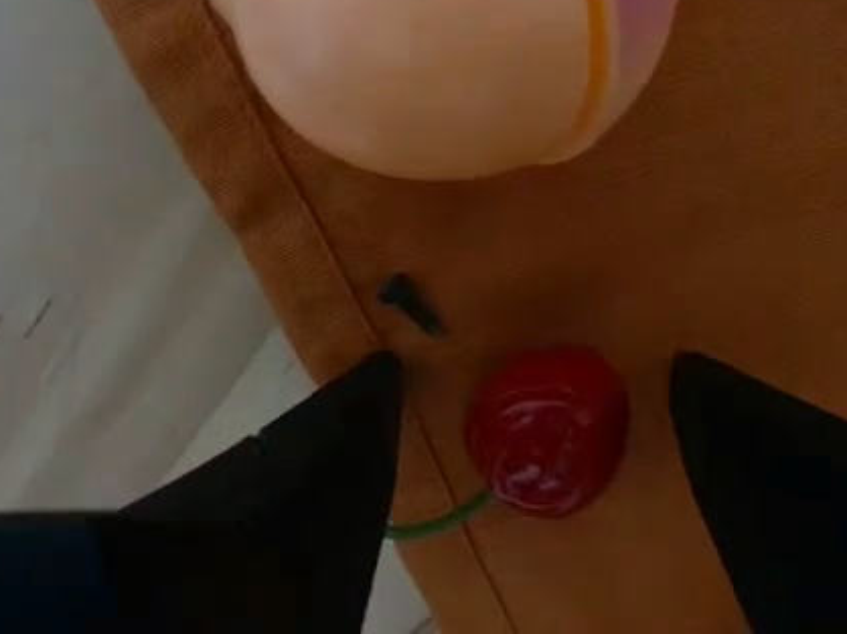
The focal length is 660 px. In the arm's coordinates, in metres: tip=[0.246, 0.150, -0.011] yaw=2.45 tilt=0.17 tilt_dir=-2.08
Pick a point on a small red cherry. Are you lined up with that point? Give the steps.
Small red cherry: at (548, 430)
Spot straight below the gripper: (539, 390)
Offset right in the image ~ 0.001 m
Offset up in the image ~ -0.002 m
Image right, in the arm's axes = (cos(yaw), sin(yaw)) = (cos(2.45), sin(2.45)) = (-0.770, 0.638)
Image up, in the arm's axes = (-sin(yaw), cos(yaw)) = (-0.638, -0.770)
Move = offset right * image right + offset up * image up = 0.001 * (-0.770, 0.638) + (-0.002) * (-0.638, -0.770) = (0.001, 0.002) m
Goal = tip + move = (0.246, 0.150) + (0.001, 0.002) = (0.247, 0.152) m
Length of the move = sqrt(0.001**2 + 0.002**2) = 0.002 m
Lined up (within 0.02 m)? 0.002 < 0.02, so yes
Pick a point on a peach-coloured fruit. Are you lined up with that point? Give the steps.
Peach-coloured fruit: at (432, 27)
Spot straight below the gripper: (539, 390)
Offset right in the image ~ -0.012 m
Offset up in the image ~ 0.050 m
Image right, in the arm's axes = (cos(yaw), sin(yaw)) = (cos(2.45), sin(2.45)) = (-0.770, 0.638)
Image up, in the arm's axes = (-sin(yaw), cos(yaw)) = (-0.638, -0.770)
Move = offset right * image right + offset up * image up = -0.012 * (-0.770, 0.638) + 0.050 * (-0.638, -0.770) = (-0.023, -0.046) m
Goal = tip + move = (0.246, 0.150) + (-0.023, -0.046) = (0.223, 0.104) m
Length of the move = sqrt((-0.023)**2 + (-0.046)**2) = 0.051 m
Lined up (within 0.02 m)? 0.051 >= 0.02, so no
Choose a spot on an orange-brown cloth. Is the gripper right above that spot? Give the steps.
Orange-brown cloth: at (839, 209)
Spot straight below the gripper: (539, 390)
Offset right in the image ~ 0.046 m
Offset up in the image ~ 0.030 m
Image right, in the arm's axes = (cos(yaw), sin(yaw)) = (cos(2.45), sin(2.45)) = (-0.770, 0.638)
Image up, in the arm's axes = (-sin(yaw), cos(yaw)) = (-0.638, -0.770)
Move = offset right * image right + offset up * image up = 0.046 * (-0.770, 0.638) + 0.030 * (-0.638, -0.770) = (-0.055, 0.006) m
Goal = tip + move = (0.246, 0.150) + (-0.055, 0.006) = (0.191, 0.156) m
Length of the move = sqrt((-0.055)**2 + 0.006**2) = 0.055 m
Lined up (within 0.02 m)? 0.055 >= 0.02, so no
